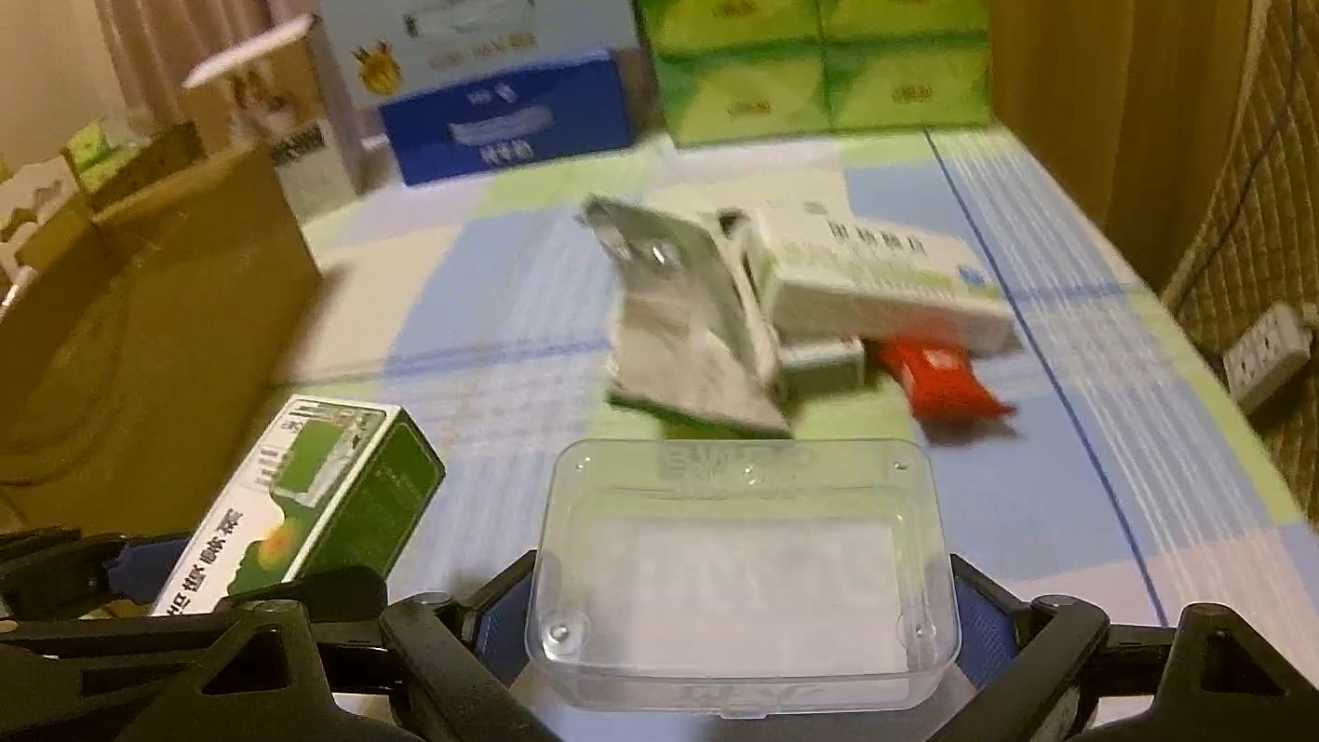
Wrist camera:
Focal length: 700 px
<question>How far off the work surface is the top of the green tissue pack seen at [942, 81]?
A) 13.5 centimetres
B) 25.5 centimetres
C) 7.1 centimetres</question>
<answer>C)</answer>
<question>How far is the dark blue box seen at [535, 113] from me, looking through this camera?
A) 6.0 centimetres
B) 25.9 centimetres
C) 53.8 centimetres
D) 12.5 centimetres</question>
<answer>C)</answer>
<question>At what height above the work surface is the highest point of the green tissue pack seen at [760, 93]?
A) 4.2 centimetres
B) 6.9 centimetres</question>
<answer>B)</answer>
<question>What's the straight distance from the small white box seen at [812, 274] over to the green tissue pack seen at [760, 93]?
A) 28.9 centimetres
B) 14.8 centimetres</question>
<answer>A)</answer>
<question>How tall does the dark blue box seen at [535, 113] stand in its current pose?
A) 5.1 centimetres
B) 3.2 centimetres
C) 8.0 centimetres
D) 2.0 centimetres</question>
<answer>C)</answer>
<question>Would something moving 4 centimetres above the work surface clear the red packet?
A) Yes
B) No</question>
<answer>A)</answer>
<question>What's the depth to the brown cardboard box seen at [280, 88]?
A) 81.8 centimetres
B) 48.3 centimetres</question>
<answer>B)</answer>
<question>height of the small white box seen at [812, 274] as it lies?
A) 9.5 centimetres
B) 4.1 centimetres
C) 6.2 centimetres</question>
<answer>C)</answer>
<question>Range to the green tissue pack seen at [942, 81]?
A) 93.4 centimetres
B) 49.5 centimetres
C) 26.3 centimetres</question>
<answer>B)</answer>
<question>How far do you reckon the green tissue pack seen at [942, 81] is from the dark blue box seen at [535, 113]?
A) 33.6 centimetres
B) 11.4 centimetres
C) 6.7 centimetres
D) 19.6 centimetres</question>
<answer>A)</answer>
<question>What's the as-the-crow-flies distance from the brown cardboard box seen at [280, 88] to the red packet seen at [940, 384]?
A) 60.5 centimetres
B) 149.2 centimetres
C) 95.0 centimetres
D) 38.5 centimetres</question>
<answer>A)</answer>
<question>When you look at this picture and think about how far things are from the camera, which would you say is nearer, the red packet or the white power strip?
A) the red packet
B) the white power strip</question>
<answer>A)</answer>
